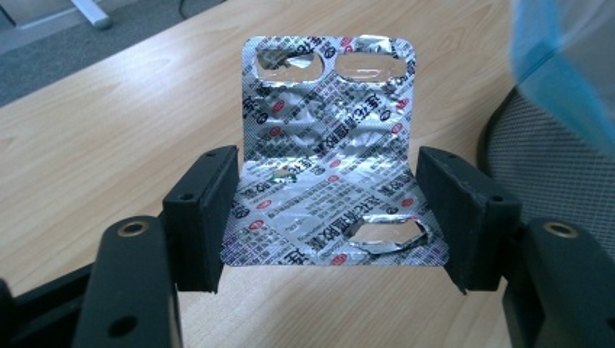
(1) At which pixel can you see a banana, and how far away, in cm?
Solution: No banana in view, so I can't say.
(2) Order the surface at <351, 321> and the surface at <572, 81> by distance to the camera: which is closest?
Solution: The nearer one is the surface at <572, 81>.
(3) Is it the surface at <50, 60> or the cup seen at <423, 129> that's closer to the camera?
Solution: I can't tell, because I don't see any cup.
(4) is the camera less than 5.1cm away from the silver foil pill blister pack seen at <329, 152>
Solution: no
